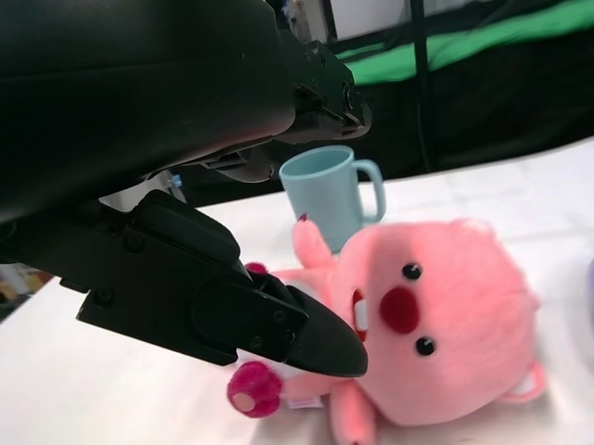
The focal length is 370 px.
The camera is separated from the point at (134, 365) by 33 centimetres.
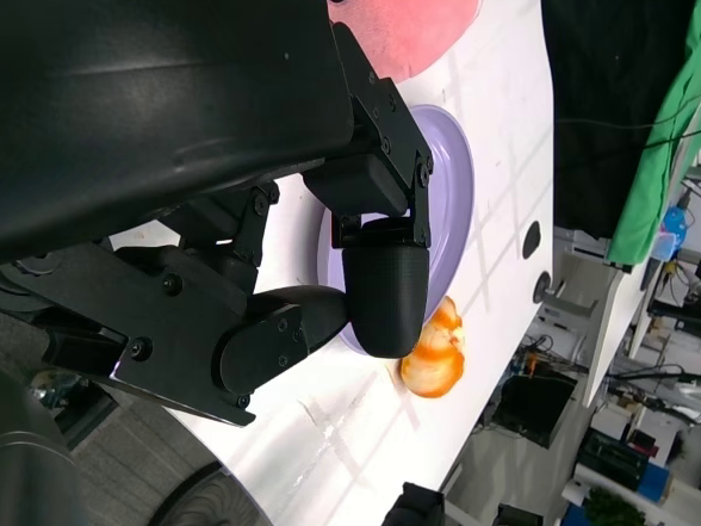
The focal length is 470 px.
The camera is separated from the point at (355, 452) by 46 centimetres.
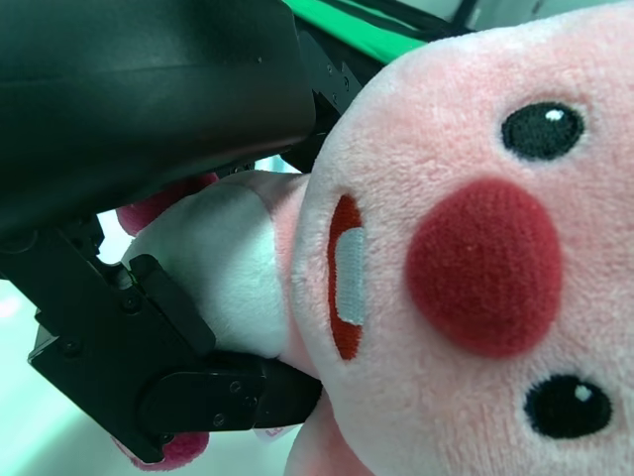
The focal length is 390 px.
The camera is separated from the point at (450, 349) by 6 centimetres.
